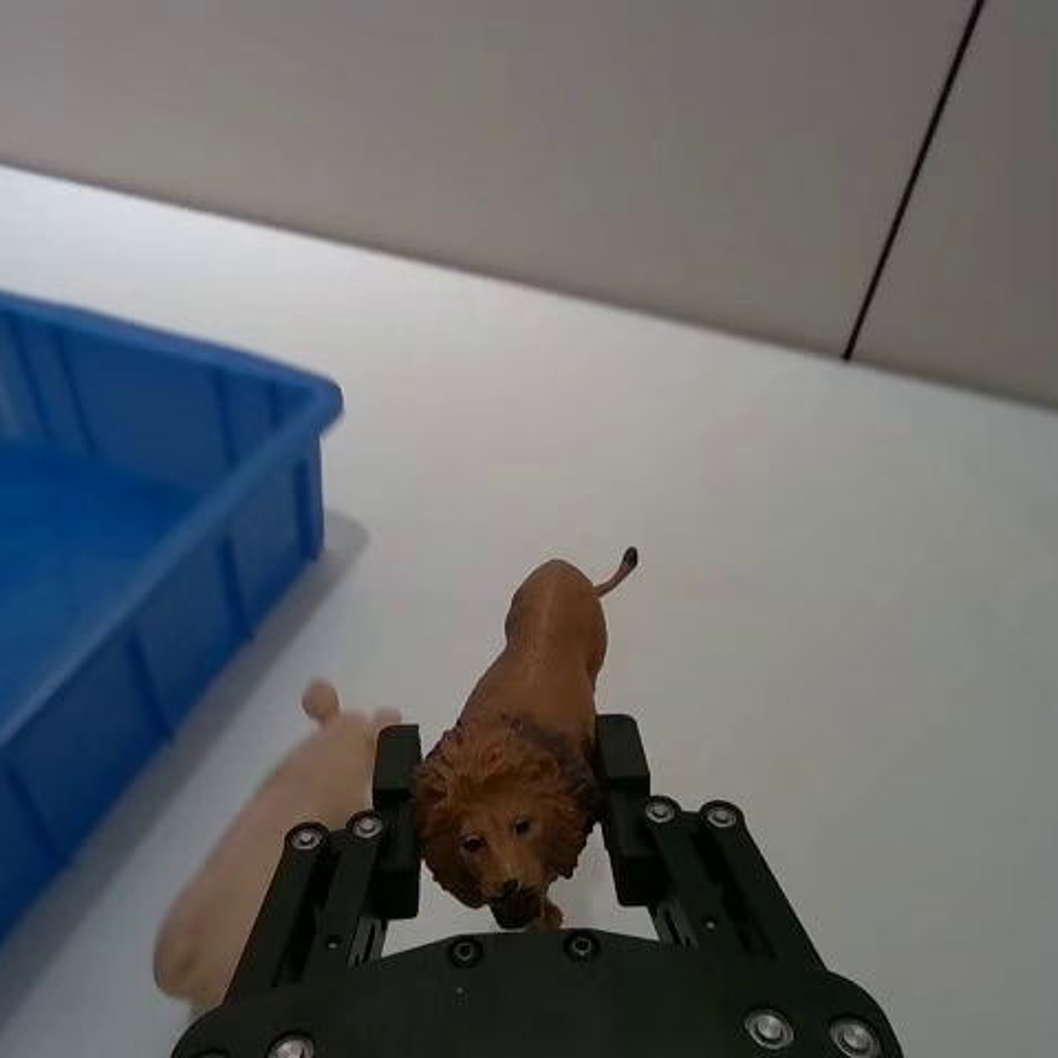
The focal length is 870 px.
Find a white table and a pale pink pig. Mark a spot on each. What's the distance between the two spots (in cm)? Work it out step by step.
White table: at (840, 571), depth ≈ 36.2 cm
Pale pink pig: at (256, 849), depth ≈ 20.5 cm
Difference in the image plane ≈ 21.1 cm
Depth difference = 36.2 − 20.5 = 15.7 cm
Distance = √(difference in the image plane² + depth difference²) = √(21.1² + 15.7²) = 26.3 cm
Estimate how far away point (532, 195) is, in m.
0.517
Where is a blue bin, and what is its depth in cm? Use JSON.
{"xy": [188, 627], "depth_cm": 27.0}
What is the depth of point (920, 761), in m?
0.293
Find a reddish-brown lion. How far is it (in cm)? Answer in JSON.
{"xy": [543, 660], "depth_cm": 17.0}
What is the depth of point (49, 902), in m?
0.238
